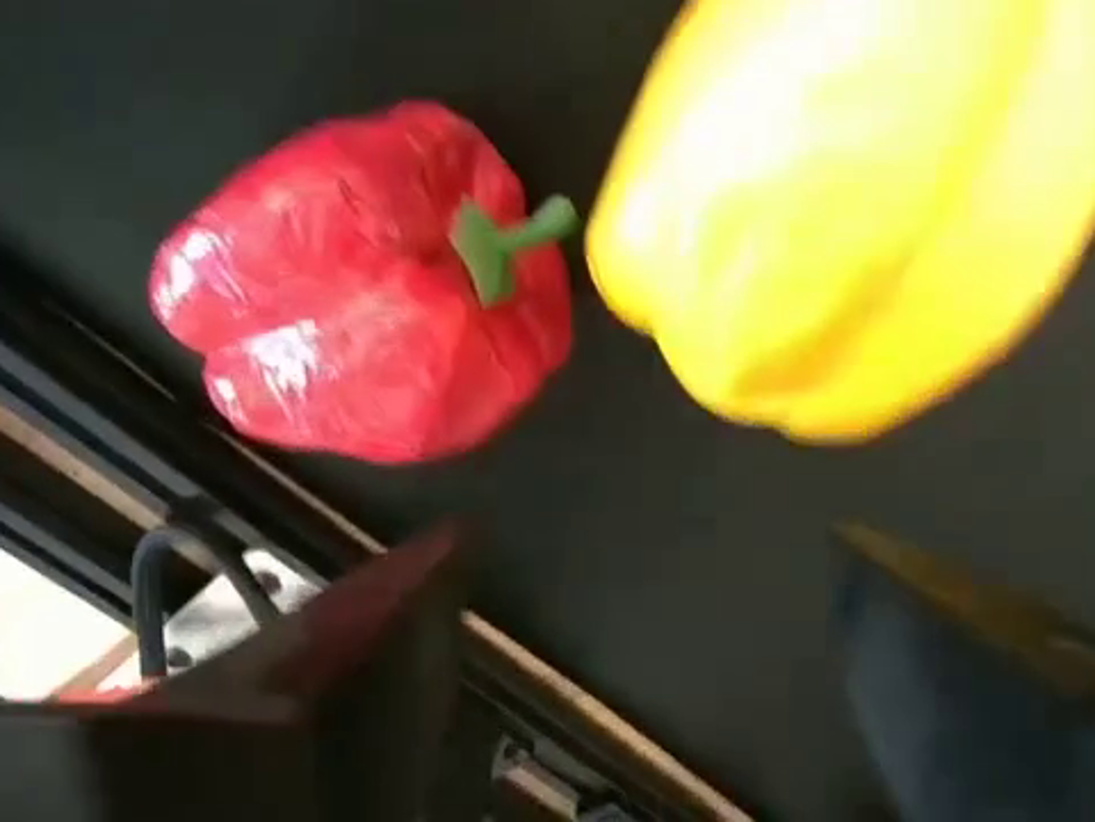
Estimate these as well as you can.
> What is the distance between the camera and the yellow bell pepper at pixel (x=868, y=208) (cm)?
10.6 cm
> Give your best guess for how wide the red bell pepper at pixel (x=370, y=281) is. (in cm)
7.7 cm
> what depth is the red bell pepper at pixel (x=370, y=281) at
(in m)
0.132 m
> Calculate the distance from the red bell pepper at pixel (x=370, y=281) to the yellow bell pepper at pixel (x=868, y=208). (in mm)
83 mm
